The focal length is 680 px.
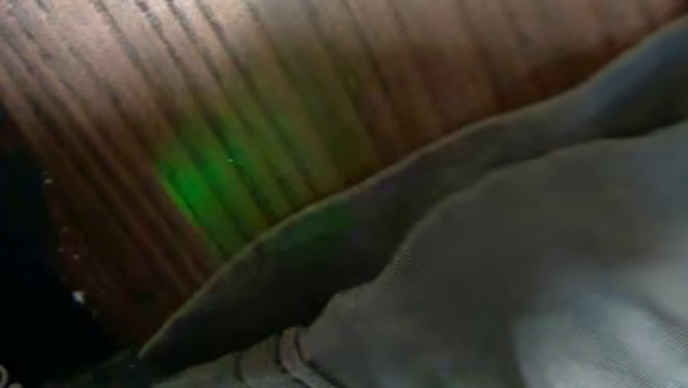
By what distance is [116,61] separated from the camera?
103 mm

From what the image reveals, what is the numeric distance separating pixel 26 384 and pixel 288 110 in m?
0.06

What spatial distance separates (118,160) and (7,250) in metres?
0.03

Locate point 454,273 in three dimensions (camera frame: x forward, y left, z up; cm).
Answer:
(10.3, -1.7, -1.2)

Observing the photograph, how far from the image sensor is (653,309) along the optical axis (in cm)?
10.1

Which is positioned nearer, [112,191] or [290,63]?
[290,63]

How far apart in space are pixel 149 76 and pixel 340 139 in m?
0.03

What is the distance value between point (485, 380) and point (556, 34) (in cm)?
5.7

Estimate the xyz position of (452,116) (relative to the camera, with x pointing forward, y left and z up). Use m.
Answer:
(0.096, -0.016, 0.011)

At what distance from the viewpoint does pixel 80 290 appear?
0.433 feet

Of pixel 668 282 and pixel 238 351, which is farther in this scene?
pixel 238 351

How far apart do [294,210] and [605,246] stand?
49mm

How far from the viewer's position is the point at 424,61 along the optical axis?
0.09 meters

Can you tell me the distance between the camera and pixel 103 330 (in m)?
0.14

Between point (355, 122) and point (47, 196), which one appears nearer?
point (355, 122)

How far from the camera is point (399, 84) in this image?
0.10 metres

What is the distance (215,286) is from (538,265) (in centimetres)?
5.4

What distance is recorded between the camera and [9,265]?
0.397 ft

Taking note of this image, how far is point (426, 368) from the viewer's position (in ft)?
0.36

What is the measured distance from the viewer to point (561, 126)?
0.299 feet

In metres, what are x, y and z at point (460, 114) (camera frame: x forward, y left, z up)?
(0.096, -0.017, 0.011)
